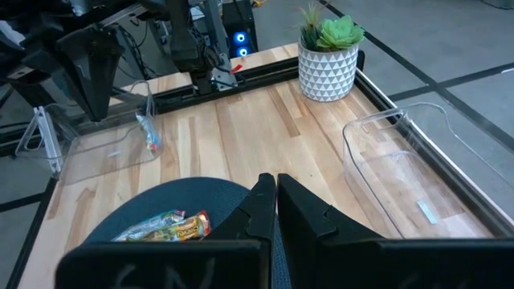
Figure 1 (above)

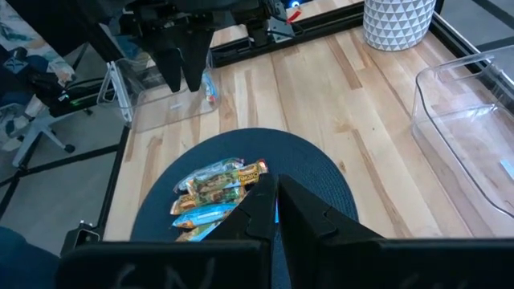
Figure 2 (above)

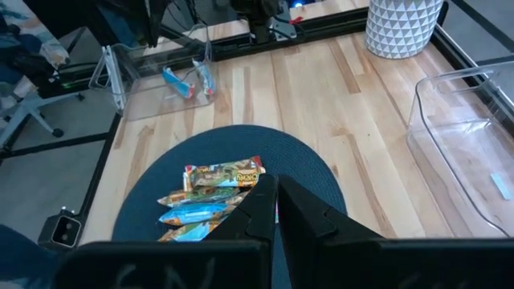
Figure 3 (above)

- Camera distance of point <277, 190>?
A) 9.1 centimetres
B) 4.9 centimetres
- A)
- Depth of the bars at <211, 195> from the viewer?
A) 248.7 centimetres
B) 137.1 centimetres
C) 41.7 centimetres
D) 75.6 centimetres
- C)
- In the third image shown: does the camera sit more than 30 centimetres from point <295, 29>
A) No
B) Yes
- B)
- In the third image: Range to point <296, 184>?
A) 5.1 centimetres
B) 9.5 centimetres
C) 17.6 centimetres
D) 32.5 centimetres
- B)
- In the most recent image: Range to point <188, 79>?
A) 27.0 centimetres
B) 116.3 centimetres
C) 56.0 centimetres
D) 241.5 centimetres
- C)
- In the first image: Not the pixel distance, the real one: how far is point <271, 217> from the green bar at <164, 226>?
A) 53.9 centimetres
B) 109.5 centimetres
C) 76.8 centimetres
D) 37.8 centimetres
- D)
